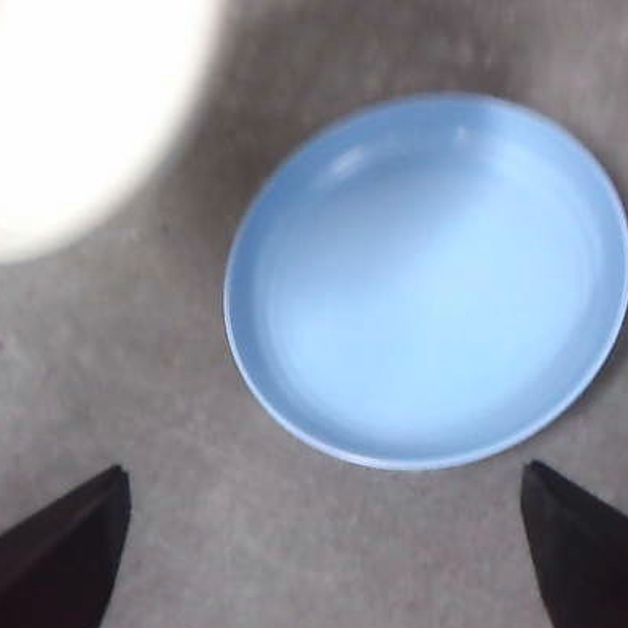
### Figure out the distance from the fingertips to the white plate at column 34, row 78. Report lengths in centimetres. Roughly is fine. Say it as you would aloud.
Twenty-four centimetres.

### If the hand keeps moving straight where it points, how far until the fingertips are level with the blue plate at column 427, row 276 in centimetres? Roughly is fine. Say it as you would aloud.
Twenty-five centimetres.

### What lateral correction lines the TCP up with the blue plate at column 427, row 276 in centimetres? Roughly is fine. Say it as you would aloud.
Five centimetres to the right.

